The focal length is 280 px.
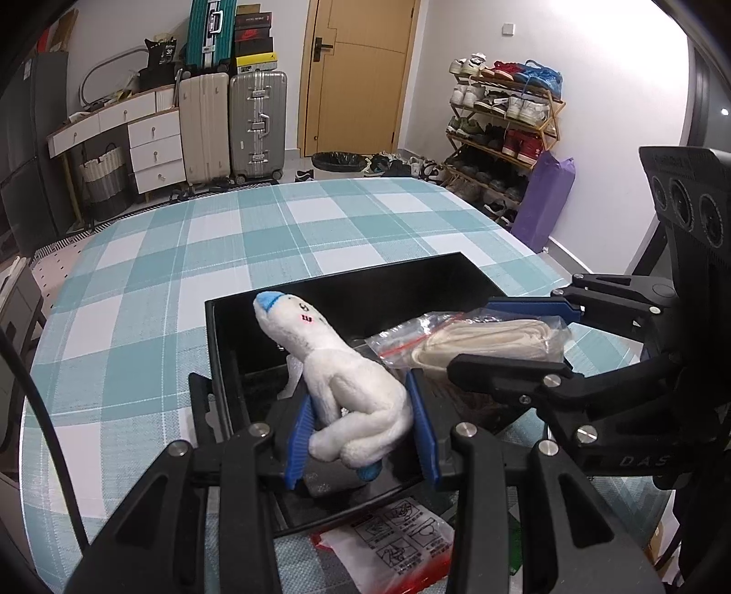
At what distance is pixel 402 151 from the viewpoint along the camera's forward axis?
7.595 feet

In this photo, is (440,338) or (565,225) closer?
(440,338)

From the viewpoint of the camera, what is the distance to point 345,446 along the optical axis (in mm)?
90

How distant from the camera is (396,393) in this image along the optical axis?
101mm

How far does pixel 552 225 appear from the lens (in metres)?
1.222

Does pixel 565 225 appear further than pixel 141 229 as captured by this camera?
Yes

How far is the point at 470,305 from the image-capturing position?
19.3 cm

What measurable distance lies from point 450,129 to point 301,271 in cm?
163.9

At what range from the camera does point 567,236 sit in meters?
1.199

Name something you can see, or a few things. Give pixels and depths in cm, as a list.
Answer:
- white plush doll (338, 374): 10.1 cm
- black box (457, 270): 19.9 cm

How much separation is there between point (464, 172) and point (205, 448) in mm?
1755

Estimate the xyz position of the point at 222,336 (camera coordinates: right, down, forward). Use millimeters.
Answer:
(-76, 18, 136)

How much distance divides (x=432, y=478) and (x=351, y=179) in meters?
0.521

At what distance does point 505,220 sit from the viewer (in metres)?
1.341

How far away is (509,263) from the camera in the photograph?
347 mm

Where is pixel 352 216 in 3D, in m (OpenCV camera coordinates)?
(-0.016, -0.122, 0.381)

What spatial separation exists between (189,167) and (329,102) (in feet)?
3.900

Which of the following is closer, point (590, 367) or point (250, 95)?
point (590, 367)
